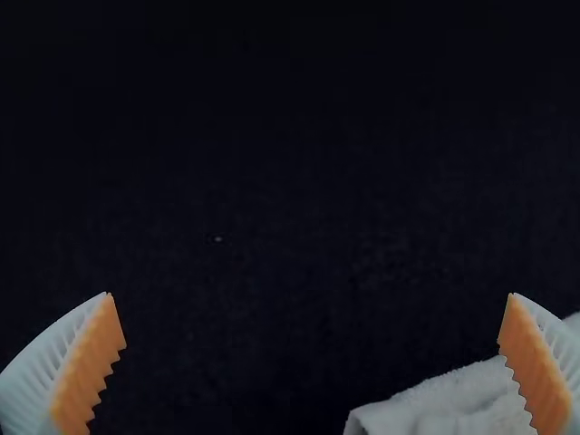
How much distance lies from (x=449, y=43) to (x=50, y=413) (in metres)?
0.33

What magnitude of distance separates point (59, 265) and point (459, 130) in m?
0.24

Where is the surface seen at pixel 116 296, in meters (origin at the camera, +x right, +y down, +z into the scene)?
(-0.099, 0.035, 0.228)

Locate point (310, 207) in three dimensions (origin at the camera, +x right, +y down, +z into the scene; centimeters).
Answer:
(-0.3, -0.9, 25.5)

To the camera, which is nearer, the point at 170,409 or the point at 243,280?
the point at 170,409

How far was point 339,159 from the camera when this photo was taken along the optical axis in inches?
10.65

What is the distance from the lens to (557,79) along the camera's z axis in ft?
1.03

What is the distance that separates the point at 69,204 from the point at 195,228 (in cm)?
8.1

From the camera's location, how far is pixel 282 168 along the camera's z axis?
0.27m

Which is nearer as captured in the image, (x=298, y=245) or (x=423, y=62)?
(x=298, y=245)

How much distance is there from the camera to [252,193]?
0.26 m

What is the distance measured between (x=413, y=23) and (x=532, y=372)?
296 millimetres

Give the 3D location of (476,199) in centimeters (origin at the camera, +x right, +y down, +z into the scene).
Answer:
(8.7, -1.5, 26.1)

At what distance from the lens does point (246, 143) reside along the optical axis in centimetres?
27.4

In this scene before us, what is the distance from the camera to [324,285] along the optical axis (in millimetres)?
235

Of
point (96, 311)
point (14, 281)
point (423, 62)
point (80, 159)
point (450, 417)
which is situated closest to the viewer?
point (96, 311)

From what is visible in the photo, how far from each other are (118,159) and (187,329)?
0.11 meters

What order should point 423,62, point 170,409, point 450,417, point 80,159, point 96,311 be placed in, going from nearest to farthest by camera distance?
1. point 96,311
2. point 450,417
3. point 170,409
4. point 80,159
5. point 423,62

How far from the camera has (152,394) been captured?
0.20 meters

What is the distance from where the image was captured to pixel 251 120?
283 mm

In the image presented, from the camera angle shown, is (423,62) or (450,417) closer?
(450,417)

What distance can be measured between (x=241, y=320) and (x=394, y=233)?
8.7cm

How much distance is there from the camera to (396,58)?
1.027 ft
